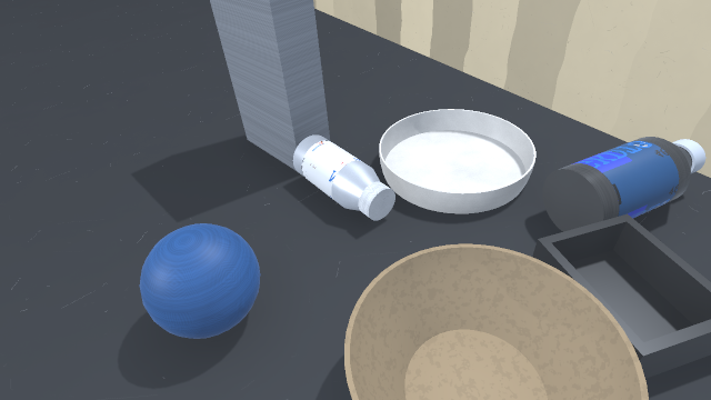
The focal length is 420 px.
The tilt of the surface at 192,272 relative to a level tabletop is 36°.
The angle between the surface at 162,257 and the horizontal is 23°.
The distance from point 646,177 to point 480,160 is 14.3 centimetres.
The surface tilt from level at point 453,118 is 85°.
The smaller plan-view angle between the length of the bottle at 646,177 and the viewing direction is 68°.
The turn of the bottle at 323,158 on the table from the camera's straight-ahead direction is 36°.
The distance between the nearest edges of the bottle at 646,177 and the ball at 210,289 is 23.3 centimetres.
